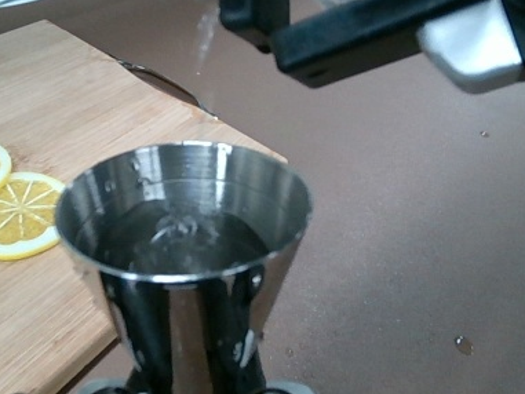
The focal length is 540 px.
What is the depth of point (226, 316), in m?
0.091
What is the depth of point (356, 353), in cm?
27.9
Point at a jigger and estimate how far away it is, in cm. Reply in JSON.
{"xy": [181, 233], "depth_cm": 11.9}
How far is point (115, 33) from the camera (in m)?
0.475
